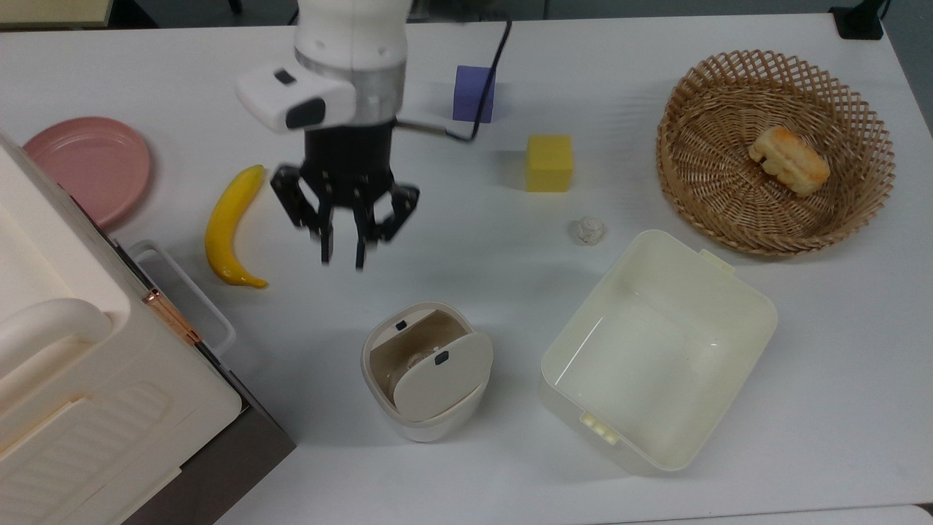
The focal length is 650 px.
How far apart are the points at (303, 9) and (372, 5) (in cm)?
5.6
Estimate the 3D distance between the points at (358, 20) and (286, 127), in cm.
9.3
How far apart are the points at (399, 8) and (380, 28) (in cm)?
2.0
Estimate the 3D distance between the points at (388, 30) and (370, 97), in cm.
5.1
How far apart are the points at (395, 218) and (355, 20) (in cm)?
19.7
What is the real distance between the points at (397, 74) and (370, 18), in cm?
5.6
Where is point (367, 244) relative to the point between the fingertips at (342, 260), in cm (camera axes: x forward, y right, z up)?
-2.6, 2.9, 1.6
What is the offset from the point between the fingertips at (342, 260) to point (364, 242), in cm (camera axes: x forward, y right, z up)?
-3.5, 2.8, 1.7
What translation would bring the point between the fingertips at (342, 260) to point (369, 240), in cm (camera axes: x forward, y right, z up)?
-3.7, 3.3, 2.0
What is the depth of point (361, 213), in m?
0.598
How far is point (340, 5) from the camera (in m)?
0.448
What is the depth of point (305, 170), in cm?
58.1
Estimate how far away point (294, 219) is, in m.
0.617
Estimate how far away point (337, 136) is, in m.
0.525
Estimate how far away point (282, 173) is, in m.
0.592
